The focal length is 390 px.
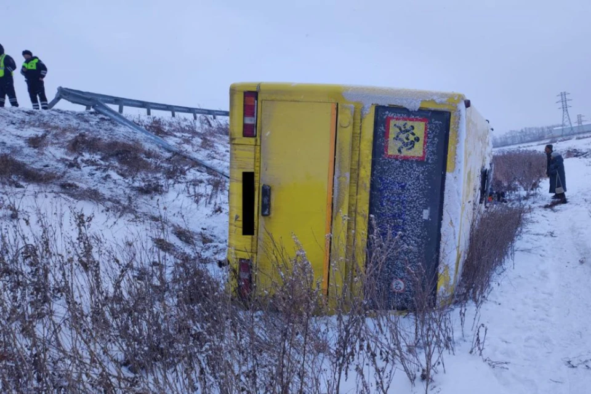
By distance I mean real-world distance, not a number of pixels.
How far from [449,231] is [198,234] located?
367 cm

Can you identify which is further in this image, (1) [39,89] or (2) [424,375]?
(1) [39,89]

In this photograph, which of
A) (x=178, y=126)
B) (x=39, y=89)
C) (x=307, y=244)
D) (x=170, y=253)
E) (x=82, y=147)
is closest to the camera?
(x=307, y=244)

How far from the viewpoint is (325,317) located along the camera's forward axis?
2.69 meters

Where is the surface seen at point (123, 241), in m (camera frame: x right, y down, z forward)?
(-1.92, 0.49, 4.33)

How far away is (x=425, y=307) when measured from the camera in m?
2.64

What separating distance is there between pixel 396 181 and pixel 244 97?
144cm

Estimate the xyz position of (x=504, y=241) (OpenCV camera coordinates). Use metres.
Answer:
(2.88, 0.61, 5.34)

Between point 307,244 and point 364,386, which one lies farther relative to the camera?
point 307,244

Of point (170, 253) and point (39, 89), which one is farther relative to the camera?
point (39, 89)

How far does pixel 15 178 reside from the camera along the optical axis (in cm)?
581

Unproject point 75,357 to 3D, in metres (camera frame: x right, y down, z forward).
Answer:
(-1.11, 0.81, 1.96)

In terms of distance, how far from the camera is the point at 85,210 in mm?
5348

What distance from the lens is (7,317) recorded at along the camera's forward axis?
2387 mm

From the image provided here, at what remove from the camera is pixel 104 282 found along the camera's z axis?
358 cm

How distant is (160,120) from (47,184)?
8.14m

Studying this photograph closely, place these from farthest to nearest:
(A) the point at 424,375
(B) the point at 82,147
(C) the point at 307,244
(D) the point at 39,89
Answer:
(D) the point at 39,89 → (B) the point at 82,147 → (C) the point at 307,244 → (A) the point at 424,375

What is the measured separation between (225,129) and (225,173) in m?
7.71

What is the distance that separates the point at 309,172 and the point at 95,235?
2502 mm

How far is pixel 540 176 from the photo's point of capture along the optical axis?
45.8 feet

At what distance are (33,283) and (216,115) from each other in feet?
48.9

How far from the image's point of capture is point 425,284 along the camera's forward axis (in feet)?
9.91

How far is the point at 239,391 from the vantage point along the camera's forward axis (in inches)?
77.0
